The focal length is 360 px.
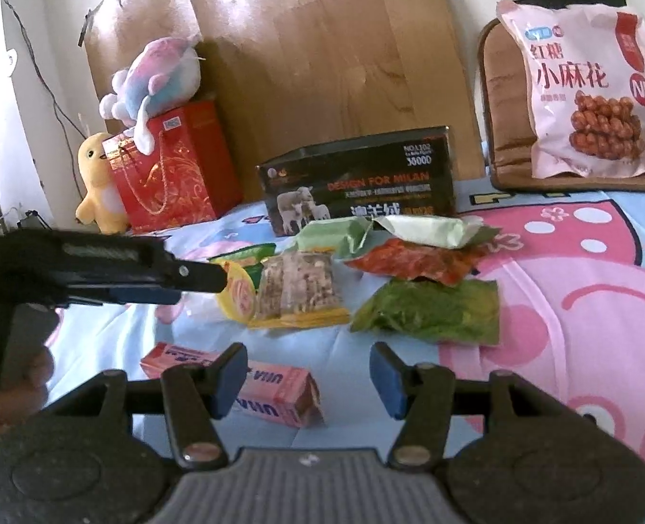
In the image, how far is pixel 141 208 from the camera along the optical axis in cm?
58.6

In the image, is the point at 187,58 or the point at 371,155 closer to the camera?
the point at 371,155

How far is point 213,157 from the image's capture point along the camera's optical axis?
56.1 cm

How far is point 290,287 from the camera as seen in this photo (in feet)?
0.812

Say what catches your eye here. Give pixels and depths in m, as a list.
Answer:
- yellow duck (97,179): 0.583 m
- brown cushion (502,102): 0.424 m
- red-orange pouch (411,260): 0.251 m
- red gift bag (173,169): 0.534 m
- plush toy (153,84): 0.442 m
- bedsheet (555,264): 0.216 m

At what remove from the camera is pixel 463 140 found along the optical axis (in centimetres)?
48.4

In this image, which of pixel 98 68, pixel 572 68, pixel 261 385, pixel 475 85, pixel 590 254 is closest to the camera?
pixel 261 385

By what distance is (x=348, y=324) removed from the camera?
218 mm

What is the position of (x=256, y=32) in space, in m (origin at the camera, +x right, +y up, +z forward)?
(-0.104, 0.375, 0.488)

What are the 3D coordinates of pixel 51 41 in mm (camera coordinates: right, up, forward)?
(-712, 597, 598)

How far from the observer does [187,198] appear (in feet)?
1.826

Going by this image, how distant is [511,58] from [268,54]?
374mm

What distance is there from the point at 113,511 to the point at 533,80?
1.634ft

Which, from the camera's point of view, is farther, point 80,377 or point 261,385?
point 80,377

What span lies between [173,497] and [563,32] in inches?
19.60

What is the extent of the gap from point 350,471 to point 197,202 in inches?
22.16

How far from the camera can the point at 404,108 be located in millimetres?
488

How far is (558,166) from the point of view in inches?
14.46
